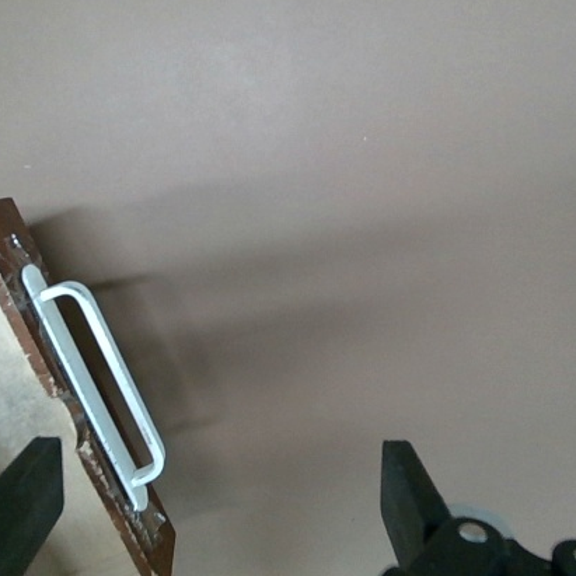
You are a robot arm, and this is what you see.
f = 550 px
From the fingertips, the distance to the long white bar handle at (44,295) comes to 10.9 inches.
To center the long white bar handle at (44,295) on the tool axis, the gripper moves 5.6 inches left and 0.9 inches down.
